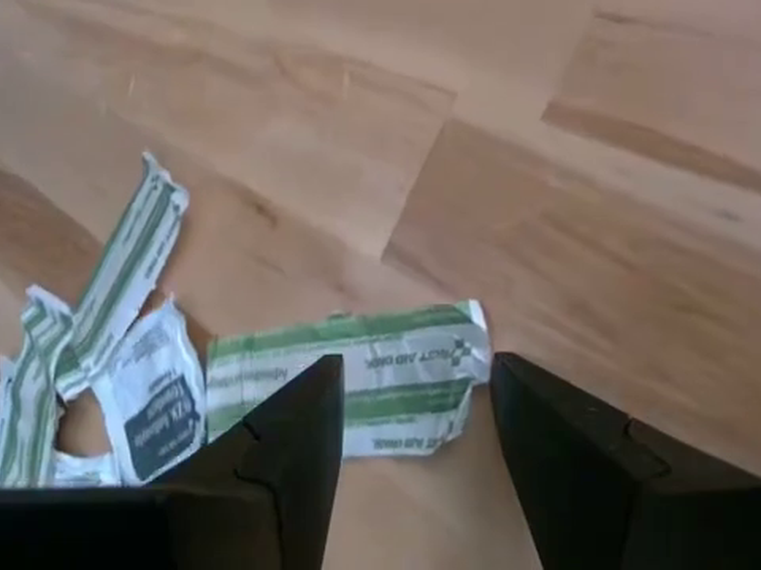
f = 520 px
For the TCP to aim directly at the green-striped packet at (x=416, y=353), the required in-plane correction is 0.2 cm left and 0.4 cm up.
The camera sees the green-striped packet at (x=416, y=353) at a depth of 10.9 cm.
